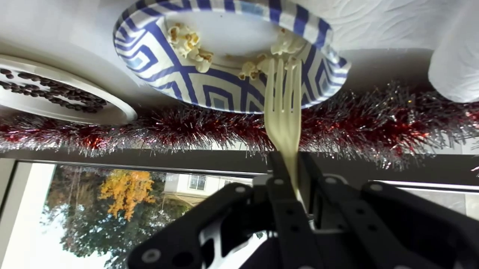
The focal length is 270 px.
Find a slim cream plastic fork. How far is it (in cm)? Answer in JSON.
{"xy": [281, 113], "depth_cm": 17.3}
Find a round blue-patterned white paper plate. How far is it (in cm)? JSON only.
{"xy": [237, 25], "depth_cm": 18.5}
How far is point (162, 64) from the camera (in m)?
0.208
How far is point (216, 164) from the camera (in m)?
0.567
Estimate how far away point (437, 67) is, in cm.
16.8
